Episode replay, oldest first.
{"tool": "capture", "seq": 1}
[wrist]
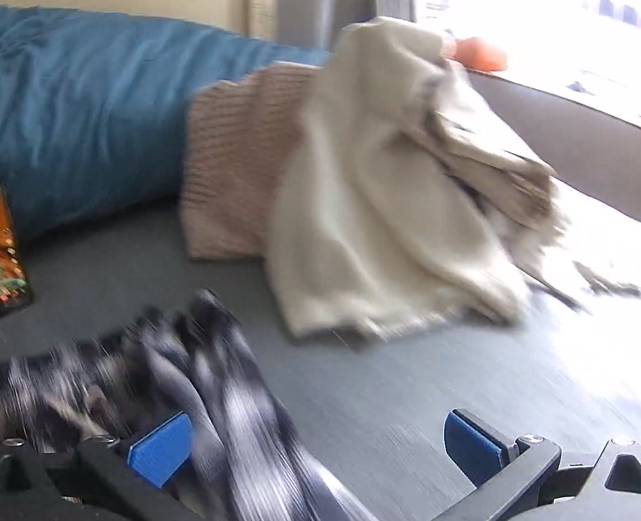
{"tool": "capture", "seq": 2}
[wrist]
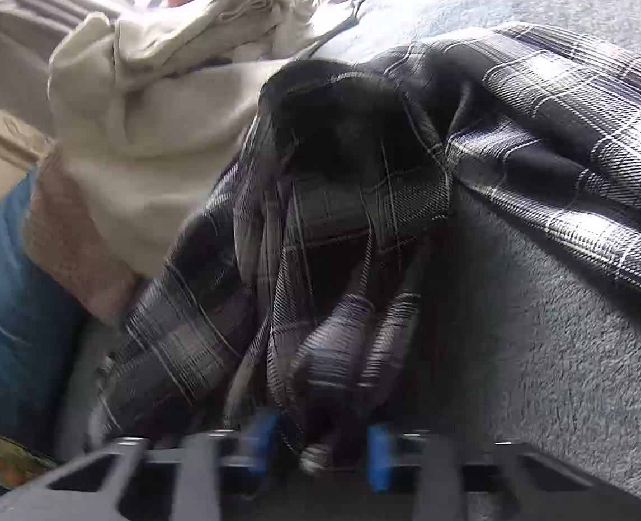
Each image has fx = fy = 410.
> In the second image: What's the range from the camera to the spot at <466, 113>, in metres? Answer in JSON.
{"result_m": 0.182}
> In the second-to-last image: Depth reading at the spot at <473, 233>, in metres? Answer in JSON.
{"result_m": 0.438}
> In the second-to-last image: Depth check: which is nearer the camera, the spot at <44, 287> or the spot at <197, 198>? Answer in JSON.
{"result": "spot at <44, 287>"}
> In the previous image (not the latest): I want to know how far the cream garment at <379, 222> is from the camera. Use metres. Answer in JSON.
{"result_m": 0.449}
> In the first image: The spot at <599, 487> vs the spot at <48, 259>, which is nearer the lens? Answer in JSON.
{"result": "spot at <599, 487>"}
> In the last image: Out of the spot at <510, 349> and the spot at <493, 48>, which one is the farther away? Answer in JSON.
{"result": "spot at <493, 48>"}
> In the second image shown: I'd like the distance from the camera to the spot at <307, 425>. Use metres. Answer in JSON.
{"result_m": 0.120}
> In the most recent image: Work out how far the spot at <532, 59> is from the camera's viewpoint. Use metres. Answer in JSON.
{"result_m": 0.153}
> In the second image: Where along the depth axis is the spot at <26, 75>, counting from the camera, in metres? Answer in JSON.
{"result_m": 1.211}
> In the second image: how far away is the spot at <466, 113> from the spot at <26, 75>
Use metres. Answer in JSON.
{"result_m": 1.722}
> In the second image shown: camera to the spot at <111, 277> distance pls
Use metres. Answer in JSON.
{"result_m": 0.476}
